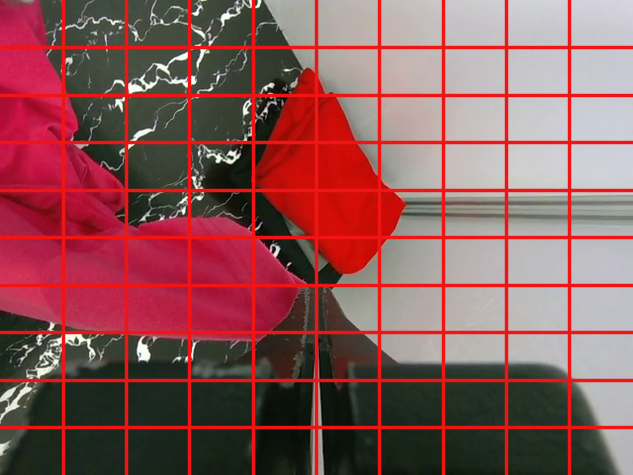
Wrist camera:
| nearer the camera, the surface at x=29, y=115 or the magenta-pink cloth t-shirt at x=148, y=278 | magenta-pink cloth t-shirt at x=148, y=278 |
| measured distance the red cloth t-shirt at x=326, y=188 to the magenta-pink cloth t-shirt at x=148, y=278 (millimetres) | 348 |
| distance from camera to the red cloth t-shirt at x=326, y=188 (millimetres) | 547 |
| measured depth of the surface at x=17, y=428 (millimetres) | 370 |
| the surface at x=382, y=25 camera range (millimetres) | 498 |
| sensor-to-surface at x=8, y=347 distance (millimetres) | 362 |
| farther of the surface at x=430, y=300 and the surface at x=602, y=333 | surface at x=430, y=300 |
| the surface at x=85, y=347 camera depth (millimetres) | 409 |
